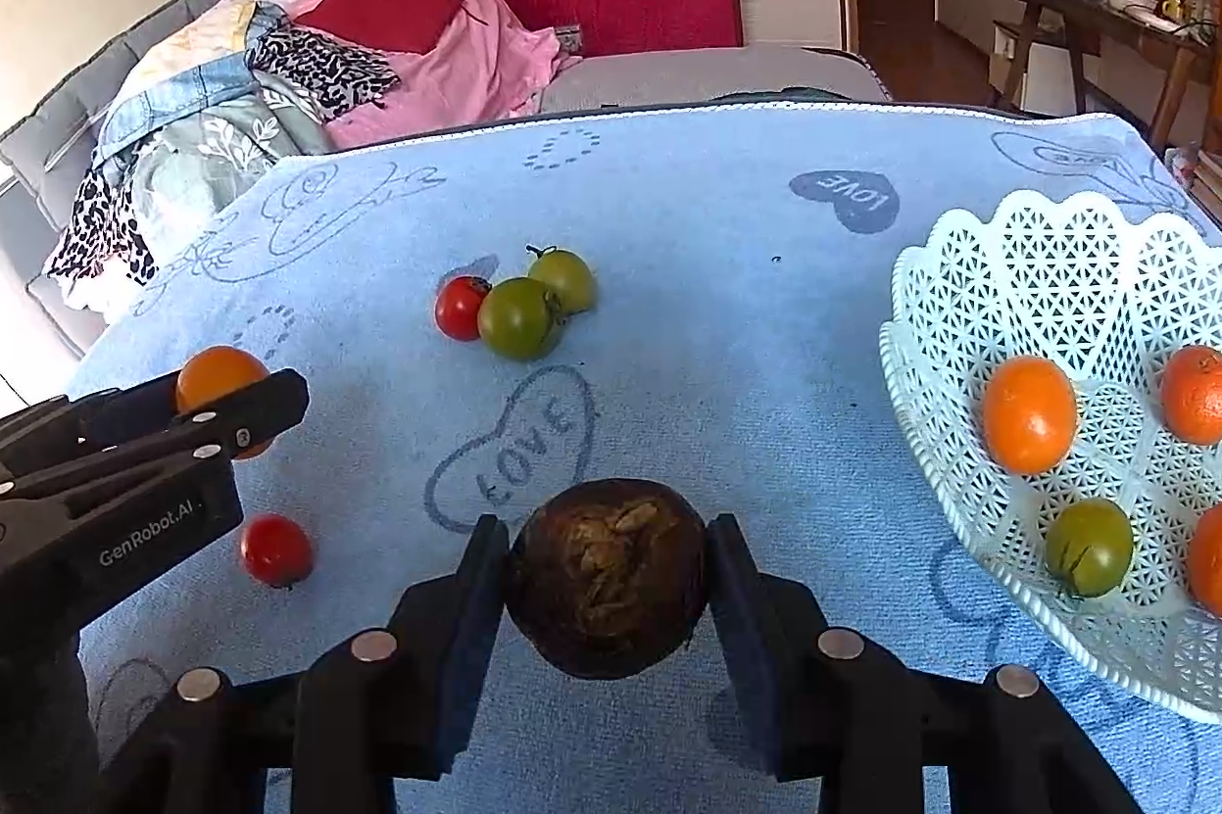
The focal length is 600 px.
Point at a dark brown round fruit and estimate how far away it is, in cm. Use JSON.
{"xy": [606, 590], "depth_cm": 10.1}
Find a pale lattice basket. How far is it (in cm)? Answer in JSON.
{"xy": [1074, 285], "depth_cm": 19.2}
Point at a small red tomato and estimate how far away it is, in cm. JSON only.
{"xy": [273, 546], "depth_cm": 18.3}
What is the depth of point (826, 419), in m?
0.21
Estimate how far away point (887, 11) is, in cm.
391.7
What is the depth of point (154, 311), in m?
0.36
